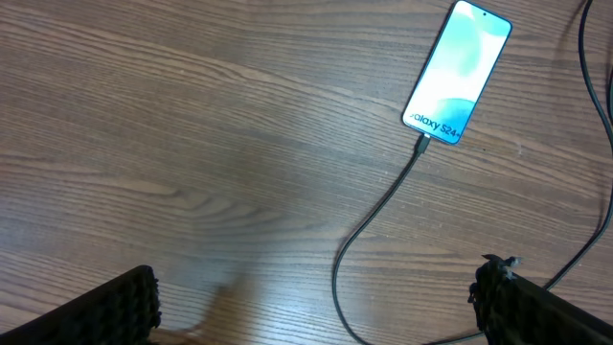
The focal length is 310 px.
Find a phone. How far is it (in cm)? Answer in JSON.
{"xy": [473, 37], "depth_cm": 36.1}
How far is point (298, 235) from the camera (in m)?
0.39
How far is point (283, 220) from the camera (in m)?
0.39
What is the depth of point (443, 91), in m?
0.37
